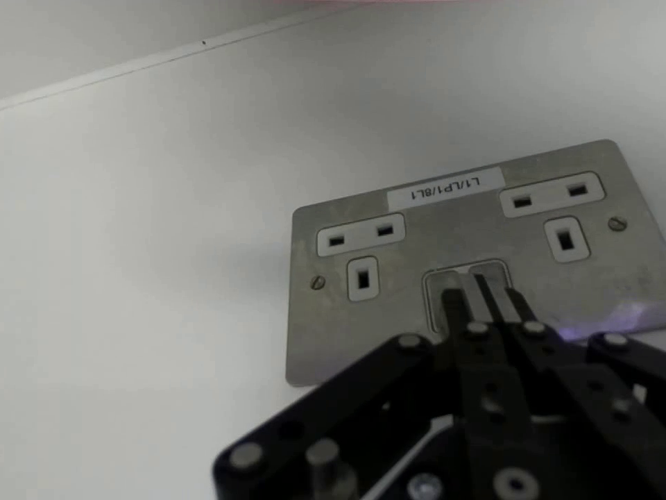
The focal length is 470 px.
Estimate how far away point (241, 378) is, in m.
0.185
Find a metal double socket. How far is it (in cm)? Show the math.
Location: (448, 239)
Edges: (289, 289), (660, 230)
Size in the image = √((660 − 289)² + (289 − 230)²) = 376 px
Actual size ≈ 14.5 cm
Distance = focal length × actual size / size in the image = 470 × 14.5 / 376 = 18.1 cm
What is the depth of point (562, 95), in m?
0.223
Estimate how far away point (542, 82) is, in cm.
23.1
